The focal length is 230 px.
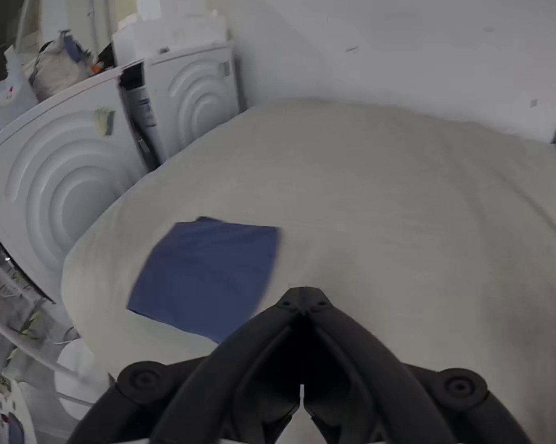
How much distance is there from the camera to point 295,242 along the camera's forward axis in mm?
376

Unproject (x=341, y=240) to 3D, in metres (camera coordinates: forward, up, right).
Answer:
(0.365, -0.031, 0.103)

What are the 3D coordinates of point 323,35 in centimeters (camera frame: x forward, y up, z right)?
(82.2, 88.5, 18.9)

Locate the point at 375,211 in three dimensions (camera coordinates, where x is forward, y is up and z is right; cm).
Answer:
(39.9, 1.7, 18.1)

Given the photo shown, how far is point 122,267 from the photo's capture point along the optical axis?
14.76 inches

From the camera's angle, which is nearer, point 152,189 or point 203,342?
point 203,342

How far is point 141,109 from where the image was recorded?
2.250 feet

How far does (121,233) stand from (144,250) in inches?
4.24

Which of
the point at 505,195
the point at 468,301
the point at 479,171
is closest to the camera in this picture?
the point at 468,301

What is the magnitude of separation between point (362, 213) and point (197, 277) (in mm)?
302

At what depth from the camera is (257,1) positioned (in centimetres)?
80.6

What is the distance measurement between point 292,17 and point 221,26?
1.212ft

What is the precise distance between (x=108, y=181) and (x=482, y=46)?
1.577m

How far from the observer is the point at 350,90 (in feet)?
3.120

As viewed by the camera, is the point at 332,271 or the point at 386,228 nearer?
the point at 332,271

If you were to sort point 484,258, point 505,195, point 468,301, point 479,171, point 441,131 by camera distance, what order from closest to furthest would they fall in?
point 468,301
point 484,258
point 505,195
point 479,171
point 441,131

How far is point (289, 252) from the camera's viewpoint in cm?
36.3

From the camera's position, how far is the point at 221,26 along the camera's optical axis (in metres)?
0.859

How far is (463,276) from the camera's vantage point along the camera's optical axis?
26.9 cm

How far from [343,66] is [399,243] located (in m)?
0.964

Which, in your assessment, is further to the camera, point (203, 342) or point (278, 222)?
point (278, 222)

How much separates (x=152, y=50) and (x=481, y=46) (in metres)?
1.383

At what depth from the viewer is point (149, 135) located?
0.760 meters
